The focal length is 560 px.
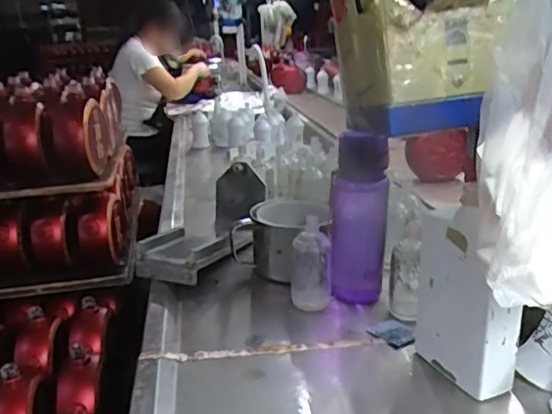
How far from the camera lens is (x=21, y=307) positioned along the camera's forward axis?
967 mm

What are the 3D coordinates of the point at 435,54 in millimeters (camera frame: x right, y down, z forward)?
(145, -139, 505)

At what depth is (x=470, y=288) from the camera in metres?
0.55

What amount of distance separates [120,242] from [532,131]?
0.80m

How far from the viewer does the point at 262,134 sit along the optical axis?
1.60 metres

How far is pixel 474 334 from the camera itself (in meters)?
0.55

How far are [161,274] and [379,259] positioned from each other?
1.029ft

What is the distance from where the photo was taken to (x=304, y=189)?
1062 millimetres

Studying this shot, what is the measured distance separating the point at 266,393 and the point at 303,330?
12.7 cm

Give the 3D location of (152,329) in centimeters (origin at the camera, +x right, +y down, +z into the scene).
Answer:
(-15.0, 14.8, 67.2)

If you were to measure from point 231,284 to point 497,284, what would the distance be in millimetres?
450

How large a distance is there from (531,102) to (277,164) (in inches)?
30.42

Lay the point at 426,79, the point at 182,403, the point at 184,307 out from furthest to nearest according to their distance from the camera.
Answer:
1. the point at 184,307
2. the point at 182,403
3. the point at 426,79

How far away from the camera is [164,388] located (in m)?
0.58

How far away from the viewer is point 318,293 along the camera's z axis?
744 millimetres

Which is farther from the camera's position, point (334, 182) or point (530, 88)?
point (334, 182)

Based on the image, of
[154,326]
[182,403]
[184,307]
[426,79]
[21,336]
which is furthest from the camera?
[21,336]

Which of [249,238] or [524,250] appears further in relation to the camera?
[249,238]

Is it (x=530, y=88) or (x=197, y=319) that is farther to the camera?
(x=197, y=319)

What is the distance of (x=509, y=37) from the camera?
0.43m

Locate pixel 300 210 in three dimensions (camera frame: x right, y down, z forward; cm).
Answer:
(3.8, 0.5, 88.5)

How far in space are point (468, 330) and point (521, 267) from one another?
0.568 feet

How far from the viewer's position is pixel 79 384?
0.77m
